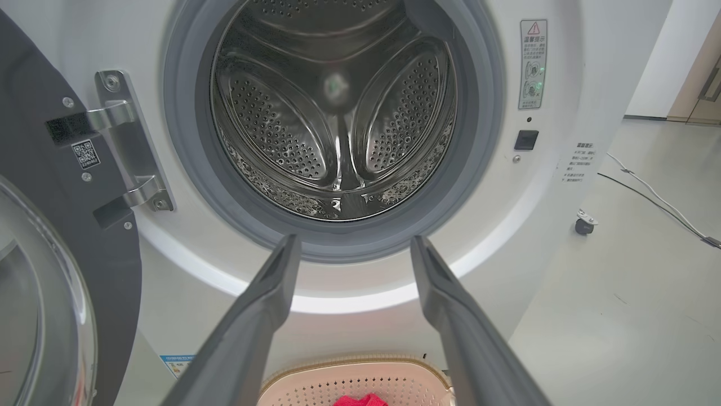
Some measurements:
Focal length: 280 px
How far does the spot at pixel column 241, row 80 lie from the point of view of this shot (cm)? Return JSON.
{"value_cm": 55.9}

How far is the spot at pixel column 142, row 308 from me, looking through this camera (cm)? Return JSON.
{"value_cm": 33.7}

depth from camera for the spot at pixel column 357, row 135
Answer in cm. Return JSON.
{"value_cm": 62.7}

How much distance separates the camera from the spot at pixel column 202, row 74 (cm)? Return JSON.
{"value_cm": 23.7}

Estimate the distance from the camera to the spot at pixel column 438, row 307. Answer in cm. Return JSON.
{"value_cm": 7.1}

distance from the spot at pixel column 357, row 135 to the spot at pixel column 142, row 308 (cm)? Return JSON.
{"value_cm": 48.8}

